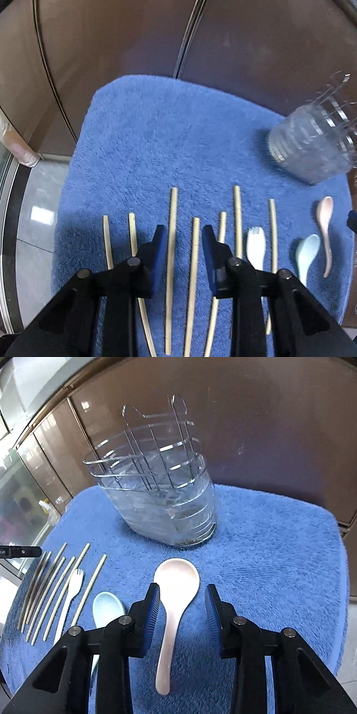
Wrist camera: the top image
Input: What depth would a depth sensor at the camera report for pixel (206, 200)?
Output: 181 mm
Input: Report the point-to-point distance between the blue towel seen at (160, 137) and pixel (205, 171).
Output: 67 mm
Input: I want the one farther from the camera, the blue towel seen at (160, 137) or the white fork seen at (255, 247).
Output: the blue towel
